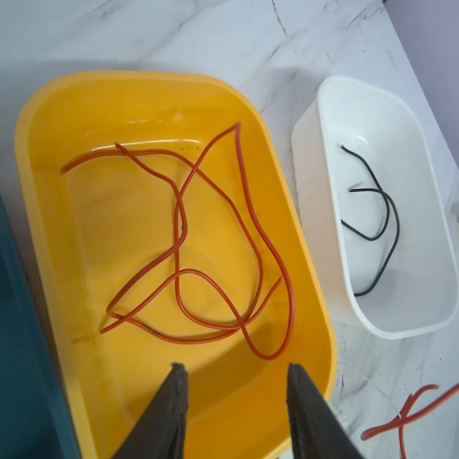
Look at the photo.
<question>In a straight line, how far is the yellow bin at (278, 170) from the fingertips?</question>
<answer>The yellow bin lies roughly 15.1 cm from the fingertips.</answer>
